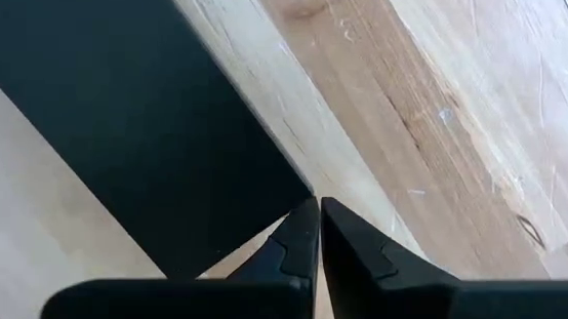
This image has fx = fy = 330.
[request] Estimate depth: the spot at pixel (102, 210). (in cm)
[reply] 14.2cm
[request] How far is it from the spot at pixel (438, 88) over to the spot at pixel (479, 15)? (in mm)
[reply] 33mm
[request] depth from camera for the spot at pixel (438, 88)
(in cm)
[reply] 13.7cm
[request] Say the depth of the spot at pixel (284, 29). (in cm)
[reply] 13.0cm
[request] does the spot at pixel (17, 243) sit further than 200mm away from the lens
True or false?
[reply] false
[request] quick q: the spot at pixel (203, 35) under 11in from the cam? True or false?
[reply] true
